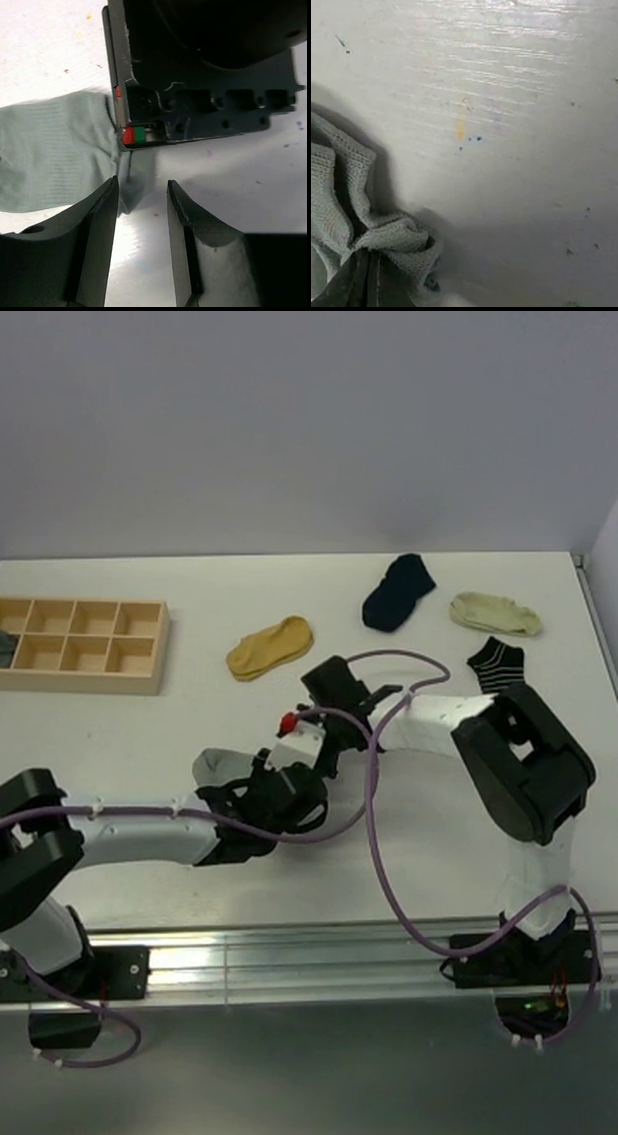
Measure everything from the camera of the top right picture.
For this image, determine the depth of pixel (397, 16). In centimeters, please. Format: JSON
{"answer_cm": 10.3}
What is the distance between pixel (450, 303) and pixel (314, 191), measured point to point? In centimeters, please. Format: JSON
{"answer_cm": 5.3}
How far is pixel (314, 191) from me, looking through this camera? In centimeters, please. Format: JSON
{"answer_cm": 13.5}
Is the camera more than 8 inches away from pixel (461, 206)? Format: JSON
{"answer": false}
